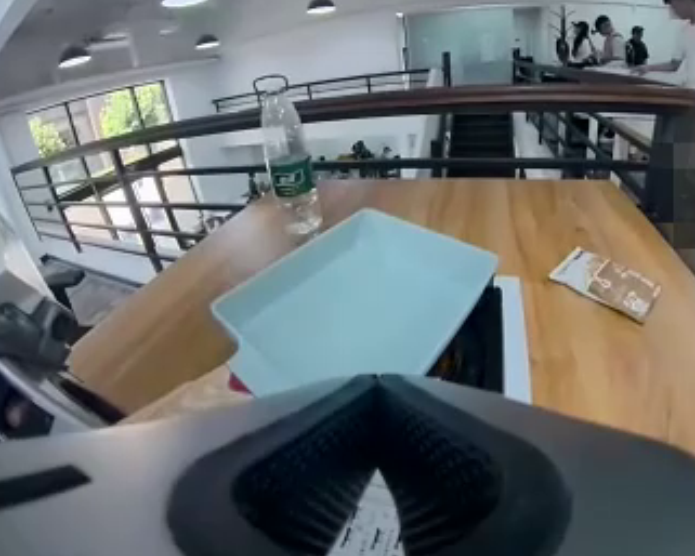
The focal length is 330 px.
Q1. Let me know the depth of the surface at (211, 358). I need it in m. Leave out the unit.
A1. 0.454

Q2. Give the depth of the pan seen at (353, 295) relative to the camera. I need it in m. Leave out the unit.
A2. 0.302

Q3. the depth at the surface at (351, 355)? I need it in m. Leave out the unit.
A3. 0.257

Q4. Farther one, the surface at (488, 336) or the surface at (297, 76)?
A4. surface at (297, 76)

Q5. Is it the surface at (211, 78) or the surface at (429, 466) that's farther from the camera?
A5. surface at (211, 78)

